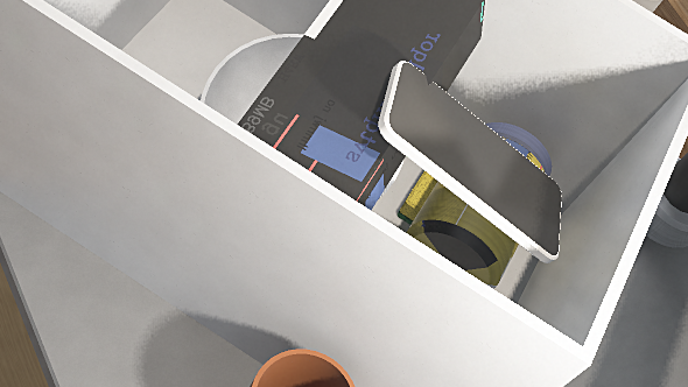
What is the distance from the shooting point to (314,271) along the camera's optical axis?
0.60m

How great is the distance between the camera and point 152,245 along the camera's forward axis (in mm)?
675

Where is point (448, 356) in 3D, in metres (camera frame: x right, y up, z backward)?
(0.059, -0.092, -0.593)

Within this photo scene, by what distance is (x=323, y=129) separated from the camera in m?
0.62

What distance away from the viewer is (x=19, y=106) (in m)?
0.63

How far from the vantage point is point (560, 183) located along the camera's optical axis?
2.716 feet

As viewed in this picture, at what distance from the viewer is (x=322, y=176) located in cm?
60.0

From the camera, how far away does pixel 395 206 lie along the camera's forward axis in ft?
2.67

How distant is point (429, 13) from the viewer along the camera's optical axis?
0.66m

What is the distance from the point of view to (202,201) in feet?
1.98
